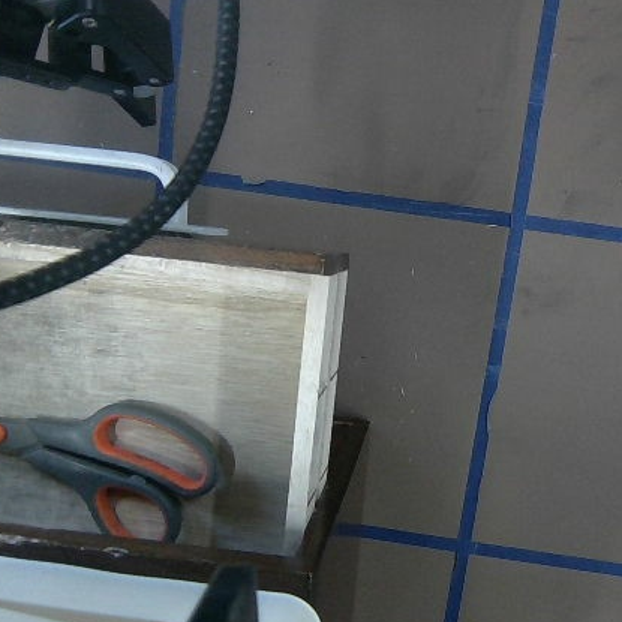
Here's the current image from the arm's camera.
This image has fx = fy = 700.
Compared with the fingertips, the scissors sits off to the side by 16.1 cm to the left.
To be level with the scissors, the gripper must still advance 20.4 cm.
